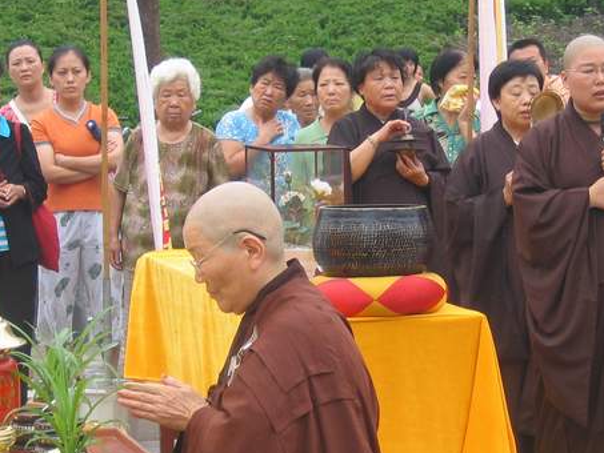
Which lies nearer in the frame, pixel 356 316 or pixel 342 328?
pixel 342 328

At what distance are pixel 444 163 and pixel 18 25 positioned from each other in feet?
51.9

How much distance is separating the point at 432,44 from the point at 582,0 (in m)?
3.18

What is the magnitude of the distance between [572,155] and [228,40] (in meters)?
15.7

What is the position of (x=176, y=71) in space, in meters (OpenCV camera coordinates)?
(-0.56, -0.69, 6.99)

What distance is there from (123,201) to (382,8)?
15.5 m

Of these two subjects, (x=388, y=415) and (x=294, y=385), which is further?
(x=388, y=415)

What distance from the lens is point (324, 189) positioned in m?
5.39

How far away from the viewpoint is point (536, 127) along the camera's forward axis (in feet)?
18.4

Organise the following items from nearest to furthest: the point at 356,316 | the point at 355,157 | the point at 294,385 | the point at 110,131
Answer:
the point at 294,385 < the point at 356,316 < the point at 355,157 < the point at 110,131

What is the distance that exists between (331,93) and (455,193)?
780mm

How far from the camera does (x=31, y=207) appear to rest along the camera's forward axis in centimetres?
716

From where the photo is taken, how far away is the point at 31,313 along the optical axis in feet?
24.0

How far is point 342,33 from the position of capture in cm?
2095

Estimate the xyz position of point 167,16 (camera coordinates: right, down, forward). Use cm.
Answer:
(-187, -292, 2182)

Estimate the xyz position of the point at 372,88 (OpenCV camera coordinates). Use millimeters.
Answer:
(277, -541, 6110)

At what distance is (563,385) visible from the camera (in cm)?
547

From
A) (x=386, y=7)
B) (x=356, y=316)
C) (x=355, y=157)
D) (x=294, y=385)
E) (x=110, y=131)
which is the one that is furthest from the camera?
(x=386, y=7)

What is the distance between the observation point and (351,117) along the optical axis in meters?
6.12

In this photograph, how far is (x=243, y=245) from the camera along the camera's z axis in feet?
11.0

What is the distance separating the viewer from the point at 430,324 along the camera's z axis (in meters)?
4.87

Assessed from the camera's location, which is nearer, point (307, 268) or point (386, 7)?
point (307, 268)

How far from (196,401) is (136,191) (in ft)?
12.5
